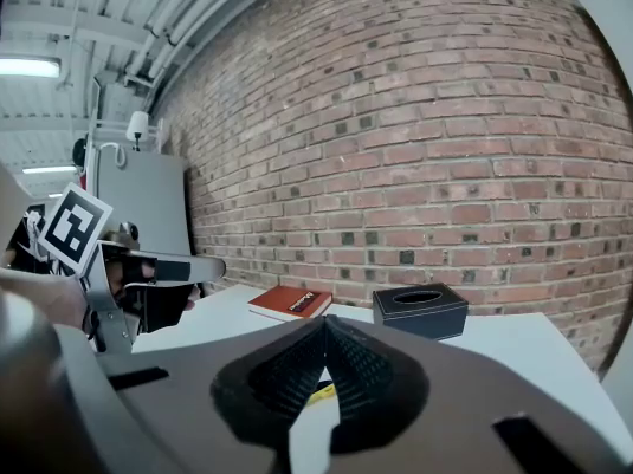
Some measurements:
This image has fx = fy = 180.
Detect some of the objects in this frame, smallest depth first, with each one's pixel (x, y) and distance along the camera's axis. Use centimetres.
1. black tissue box: [432, 311], 32.6 cm
2. red book: [282, 303], 53.7 cm

